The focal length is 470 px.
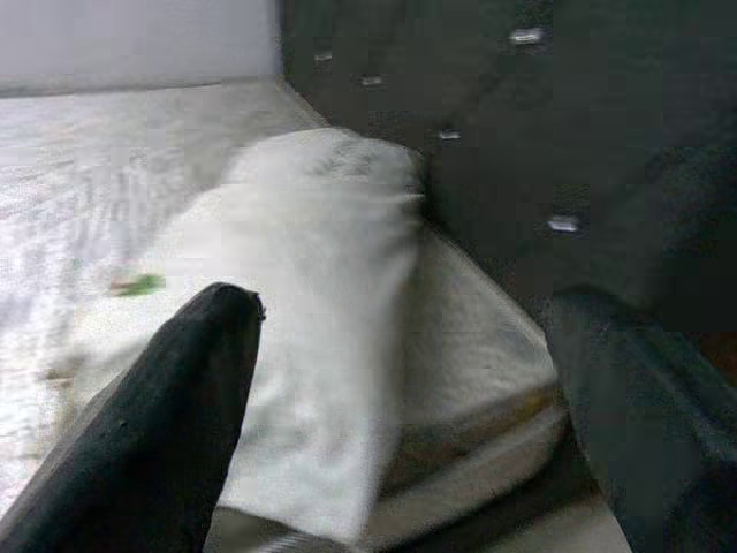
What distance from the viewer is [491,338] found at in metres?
0.615

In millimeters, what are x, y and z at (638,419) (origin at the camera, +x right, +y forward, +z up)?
(42, 72, -22)

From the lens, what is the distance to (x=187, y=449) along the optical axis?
0.067m

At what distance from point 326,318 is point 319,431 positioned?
100mm

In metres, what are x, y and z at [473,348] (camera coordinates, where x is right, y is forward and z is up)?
(0.136, 0.600, -0.095)

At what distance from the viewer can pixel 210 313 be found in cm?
8.2

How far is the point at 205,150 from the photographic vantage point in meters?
1.027

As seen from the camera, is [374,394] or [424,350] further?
[424,350]

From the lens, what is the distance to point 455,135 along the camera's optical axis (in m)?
0.707

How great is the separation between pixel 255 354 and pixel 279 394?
315 mm

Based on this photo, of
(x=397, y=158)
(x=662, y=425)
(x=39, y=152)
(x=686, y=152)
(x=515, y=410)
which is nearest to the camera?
(x=662, y=425)

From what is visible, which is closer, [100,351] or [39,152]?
[100,351]

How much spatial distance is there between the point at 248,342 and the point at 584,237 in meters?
0.507

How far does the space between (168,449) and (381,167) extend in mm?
642

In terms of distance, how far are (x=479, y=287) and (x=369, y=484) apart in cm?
37.7

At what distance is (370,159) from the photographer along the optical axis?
2.226ft

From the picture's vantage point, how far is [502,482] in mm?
600

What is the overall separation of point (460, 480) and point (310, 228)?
340 mm

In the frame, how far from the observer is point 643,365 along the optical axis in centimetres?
7.1

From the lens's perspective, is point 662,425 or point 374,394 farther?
point 374,394

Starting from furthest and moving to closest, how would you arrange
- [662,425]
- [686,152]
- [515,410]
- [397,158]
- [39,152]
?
[39,152]
[397,158]
[515,410]
[686,152]
[662,425]

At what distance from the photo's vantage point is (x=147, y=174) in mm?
931

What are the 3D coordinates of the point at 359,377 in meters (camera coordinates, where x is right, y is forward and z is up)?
(-0.007, 0.413, -0.091)
